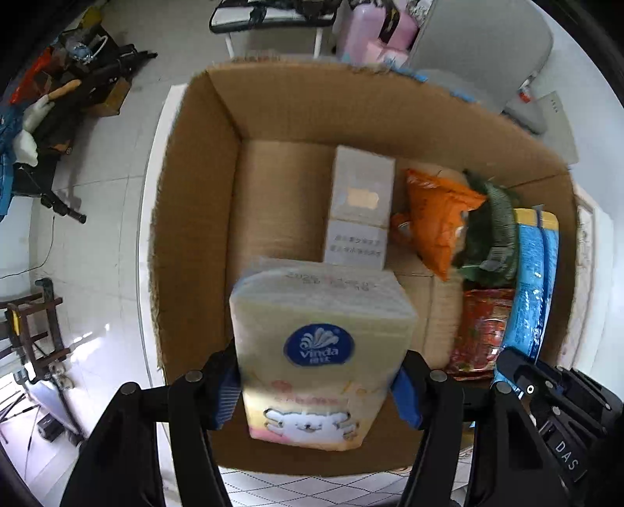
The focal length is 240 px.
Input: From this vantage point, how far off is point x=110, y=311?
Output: 0.902 meters.
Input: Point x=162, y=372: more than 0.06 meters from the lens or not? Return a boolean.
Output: True
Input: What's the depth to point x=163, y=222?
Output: 0.105 meters.
